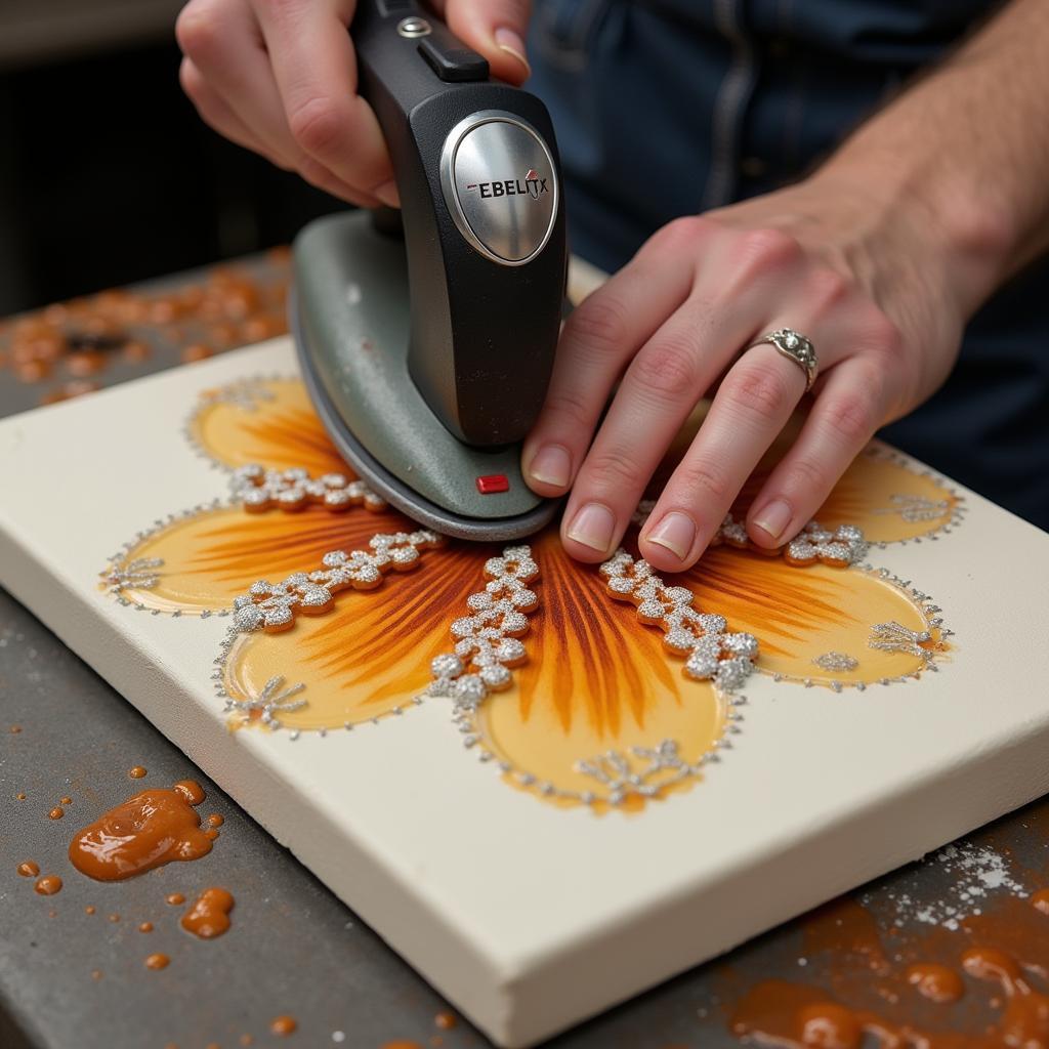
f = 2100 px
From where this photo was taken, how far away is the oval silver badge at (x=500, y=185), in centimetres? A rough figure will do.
Approx. 57 cm

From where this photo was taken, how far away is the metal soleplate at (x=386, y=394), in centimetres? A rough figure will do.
Approx. 63 cm

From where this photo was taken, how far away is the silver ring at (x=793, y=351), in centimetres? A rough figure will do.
Approx. 62 cm

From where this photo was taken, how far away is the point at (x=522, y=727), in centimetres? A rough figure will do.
Approx. 55 cm

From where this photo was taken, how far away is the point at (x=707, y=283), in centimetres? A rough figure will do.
Approx. 63 cm

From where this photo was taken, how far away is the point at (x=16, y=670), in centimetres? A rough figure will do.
Approx. 62 cm

